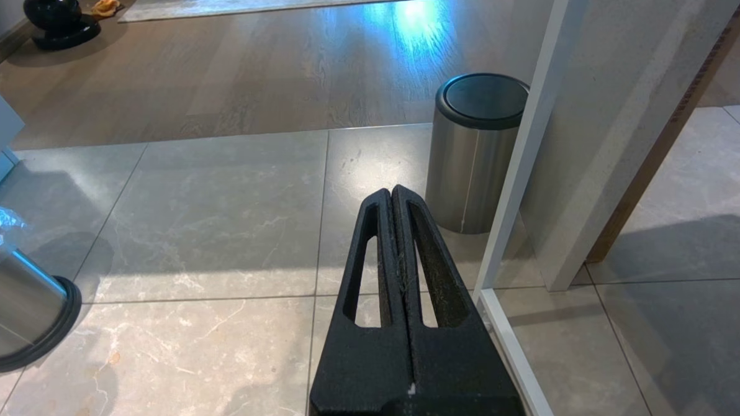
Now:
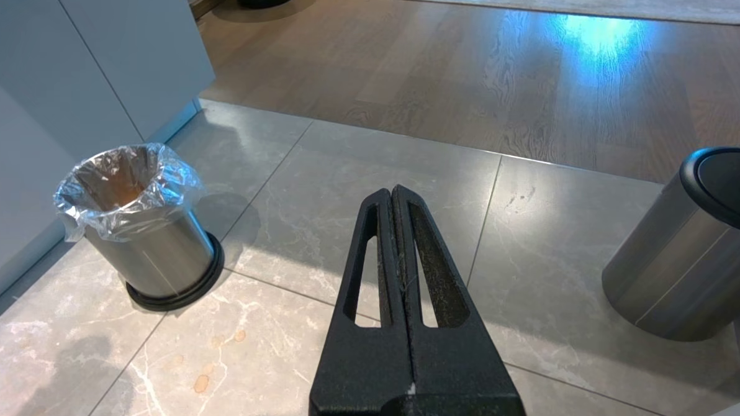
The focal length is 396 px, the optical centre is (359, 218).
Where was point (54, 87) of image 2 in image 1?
out of view
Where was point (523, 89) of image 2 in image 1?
[337, 72]
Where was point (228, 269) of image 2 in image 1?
[87, 303]
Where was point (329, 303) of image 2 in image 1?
[199, 299]
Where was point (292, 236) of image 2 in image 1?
[148, 253]
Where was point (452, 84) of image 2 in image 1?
[275, 81]
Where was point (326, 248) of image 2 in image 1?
[186, 253]
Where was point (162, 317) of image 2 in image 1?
[20, 373]
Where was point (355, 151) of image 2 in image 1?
[195, 160]
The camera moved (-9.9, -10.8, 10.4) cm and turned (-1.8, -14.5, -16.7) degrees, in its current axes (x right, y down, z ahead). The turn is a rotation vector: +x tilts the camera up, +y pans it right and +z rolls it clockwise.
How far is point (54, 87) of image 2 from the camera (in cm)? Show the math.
Same point in image 1: out of view, so can't triangulate
Depth by eye ≈ 85.7 cm
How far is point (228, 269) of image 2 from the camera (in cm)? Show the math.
Same point in image 1: (87, 303)
Lens distortion: small
Corrected for the turn = (87, 303) rotated by (1.8, 14.5, 16.7) degrees = (206, 223)
Parallax in y = 223 - 269 = -46 px
Pixels from centre = 223 - 218 = 5 px
Depth = (focal length * move down - pixels from centre * move ahead) / parallax = (396 * (-10.8) - 5 * 10.4) / (-46) = (-4276.8 - 52) / (-46) = -4328.8 / (-46) = 94.1 cm
